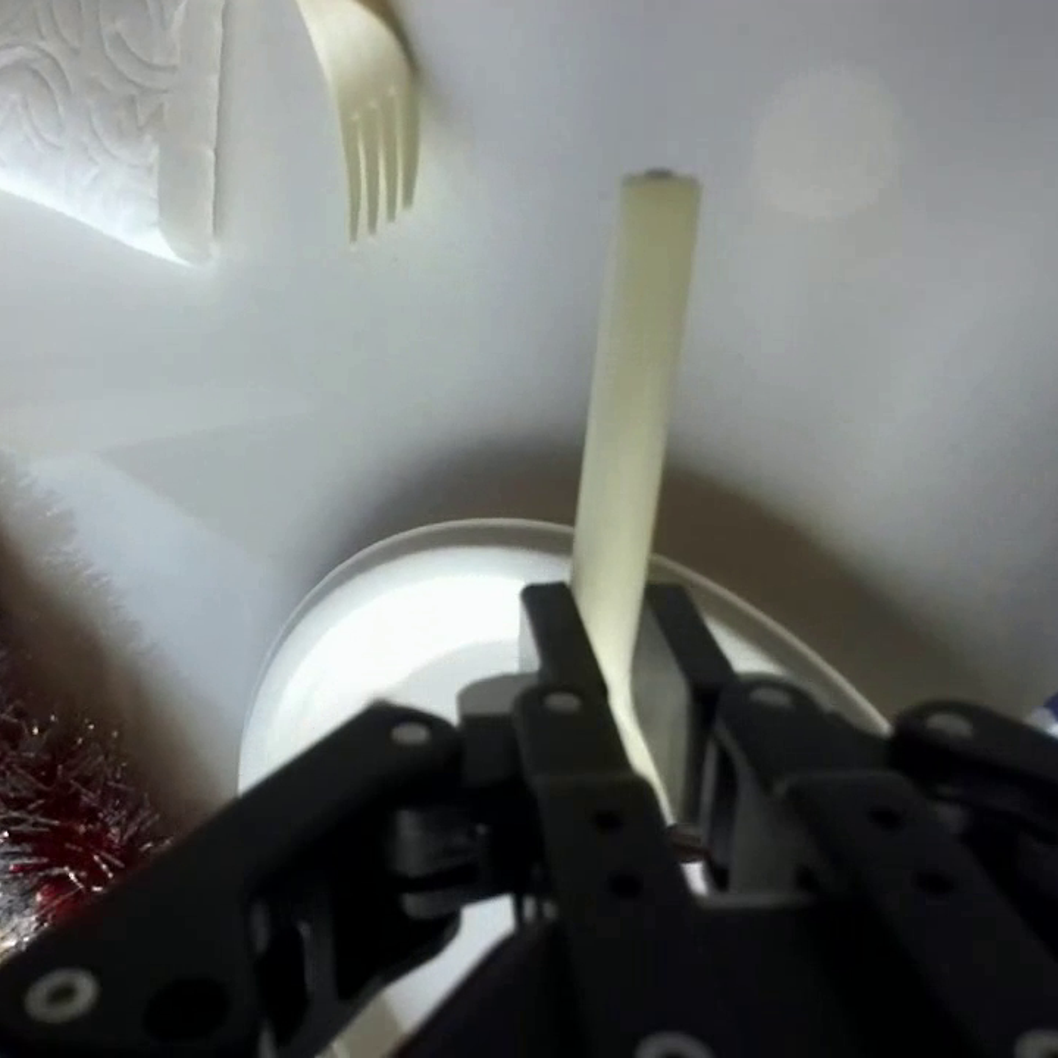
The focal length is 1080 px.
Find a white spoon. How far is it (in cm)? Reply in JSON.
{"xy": [641, 354], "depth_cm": 14.9}
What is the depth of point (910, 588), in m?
0.209
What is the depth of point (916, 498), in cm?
20.4
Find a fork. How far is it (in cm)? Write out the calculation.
Position in the image: (373, 112)
Edges: (338, 118), (418, 100)
Size in the image = √((418 − 338)² + (118 − 100)²) = 82 px
Real size ≈ 2.0 cm
Distance from the camera = focal length × real size ÷ size in the image = 1080 × 2.0 ÷ 82 = 26.3 cm
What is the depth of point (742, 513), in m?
0.227
